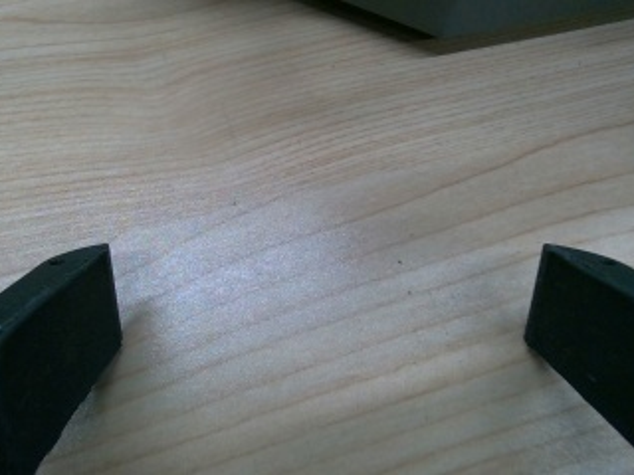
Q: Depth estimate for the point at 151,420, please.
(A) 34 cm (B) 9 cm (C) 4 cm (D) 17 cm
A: B
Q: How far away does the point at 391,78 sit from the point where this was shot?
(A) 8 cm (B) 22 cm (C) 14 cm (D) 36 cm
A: C
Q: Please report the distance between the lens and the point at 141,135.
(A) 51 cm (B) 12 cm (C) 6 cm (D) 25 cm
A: B
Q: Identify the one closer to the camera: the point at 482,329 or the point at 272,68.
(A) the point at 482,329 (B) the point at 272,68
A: A
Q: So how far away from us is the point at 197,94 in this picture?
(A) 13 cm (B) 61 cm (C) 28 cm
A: A
